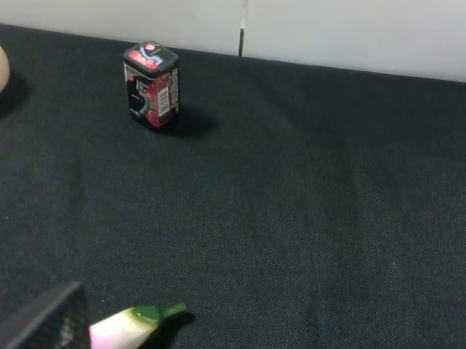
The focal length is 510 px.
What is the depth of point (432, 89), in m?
0.67
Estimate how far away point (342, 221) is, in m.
0.49
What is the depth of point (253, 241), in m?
0.46
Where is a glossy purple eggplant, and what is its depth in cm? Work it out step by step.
Pixel: (127, 334)
Endpoints: (112, 316), (138, 347)
Apparent span = √((138 - 112)² + (347 - 316)²) = 40 px
Physical span ≈ 2.9 cm
Depth = focal length · physical span / apparent span = 510 · 2.9 / 40 = 37.0 cm
